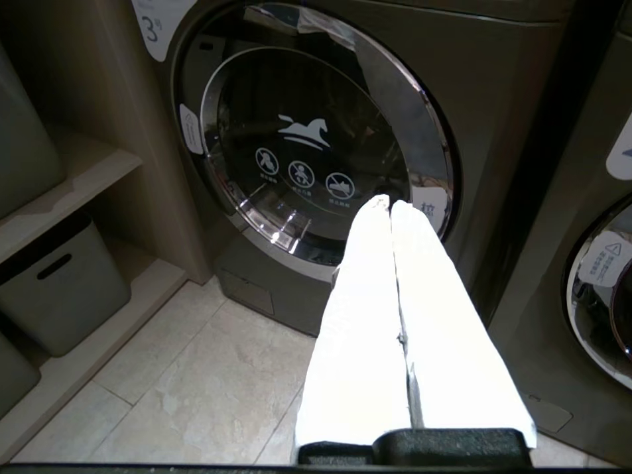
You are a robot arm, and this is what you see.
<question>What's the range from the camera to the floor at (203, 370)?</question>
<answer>114.9 centimeters or so.</answer>
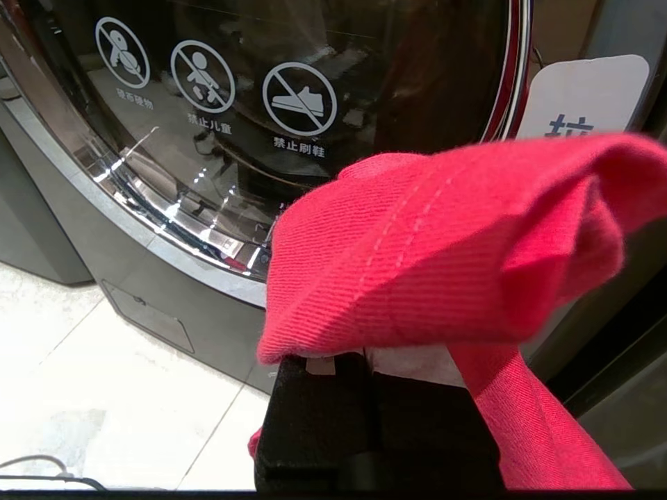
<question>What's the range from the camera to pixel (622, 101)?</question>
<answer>22.8 centimeters or so.</answer>
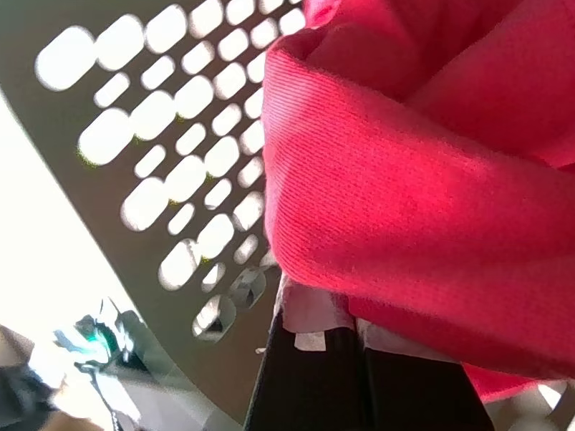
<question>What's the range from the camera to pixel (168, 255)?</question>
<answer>27.4 centimeters or so.</answer>
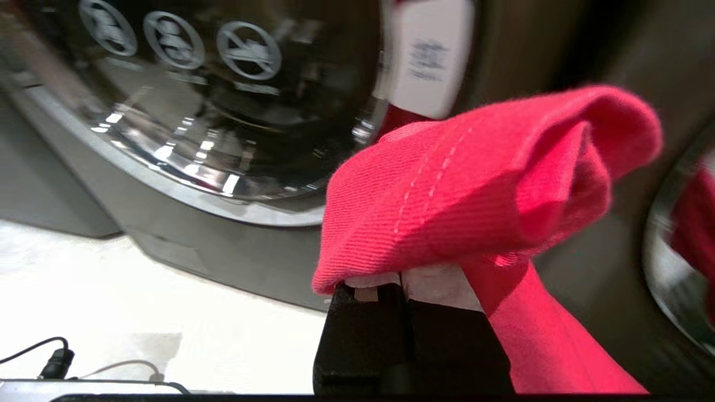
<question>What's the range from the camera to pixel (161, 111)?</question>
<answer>43.2 centimeters or so.</answer>
